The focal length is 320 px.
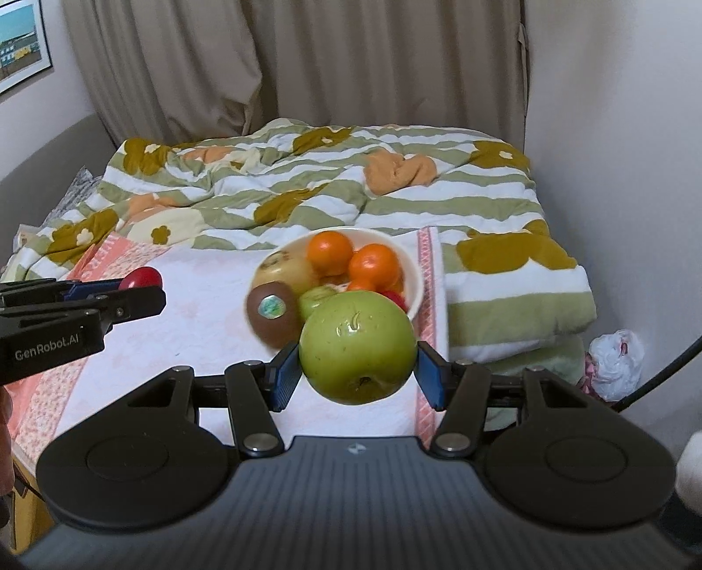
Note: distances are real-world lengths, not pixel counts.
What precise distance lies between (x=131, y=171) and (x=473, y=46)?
4.857 feet

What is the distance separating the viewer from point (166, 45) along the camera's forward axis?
1.039m

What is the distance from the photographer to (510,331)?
1.562ft

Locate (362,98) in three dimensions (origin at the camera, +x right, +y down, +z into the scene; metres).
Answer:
(0.031, -0.759, 1.318)

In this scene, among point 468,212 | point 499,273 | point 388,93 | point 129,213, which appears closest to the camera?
point 499,273

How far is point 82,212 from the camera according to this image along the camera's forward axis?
949 millimetres

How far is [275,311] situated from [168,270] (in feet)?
0.942

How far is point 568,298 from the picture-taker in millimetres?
450

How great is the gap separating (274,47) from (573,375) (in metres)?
1.522

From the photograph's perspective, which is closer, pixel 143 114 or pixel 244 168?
pixel 244 168

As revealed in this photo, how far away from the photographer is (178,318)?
38.7 centimetres

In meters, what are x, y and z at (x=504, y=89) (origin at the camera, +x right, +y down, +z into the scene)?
(0.639, -0.772, 1.145)

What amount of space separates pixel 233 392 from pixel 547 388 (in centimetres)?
8.8

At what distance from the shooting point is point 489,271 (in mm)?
526

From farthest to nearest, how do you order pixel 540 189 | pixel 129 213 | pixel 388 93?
pixel 388 93, pixel 540 189, pixel 129 213

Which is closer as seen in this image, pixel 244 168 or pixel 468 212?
pixel 468 212

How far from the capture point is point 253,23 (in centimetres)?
104.8

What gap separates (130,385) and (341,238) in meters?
0.325

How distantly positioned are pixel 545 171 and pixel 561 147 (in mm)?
161

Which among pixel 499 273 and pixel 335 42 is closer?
pixel 499 273

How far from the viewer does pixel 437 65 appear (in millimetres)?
1148

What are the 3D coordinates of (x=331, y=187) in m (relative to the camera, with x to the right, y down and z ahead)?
(-0.062, -0.219, 0.854)

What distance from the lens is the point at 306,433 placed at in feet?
0.884
